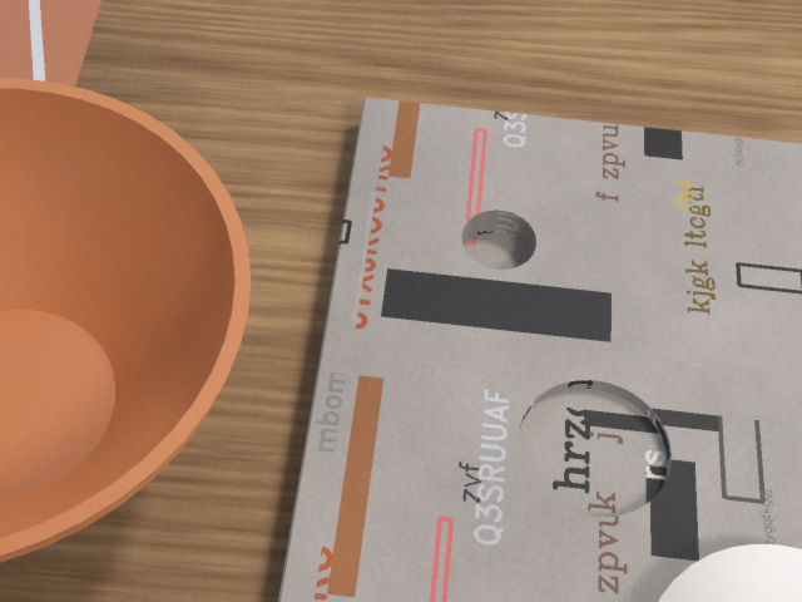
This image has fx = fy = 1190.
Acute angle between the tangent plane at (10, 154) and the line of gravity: 32 deg
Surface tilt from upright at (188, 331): 36 deg
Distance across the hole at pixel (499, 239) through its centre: 0.7 inches
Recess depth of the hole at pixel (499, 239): 0.3 inches
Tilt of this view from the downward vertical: 35 deg
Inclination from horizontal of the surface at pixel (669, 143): 0 deg
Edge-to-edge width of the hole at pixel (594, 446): 1.2 inches
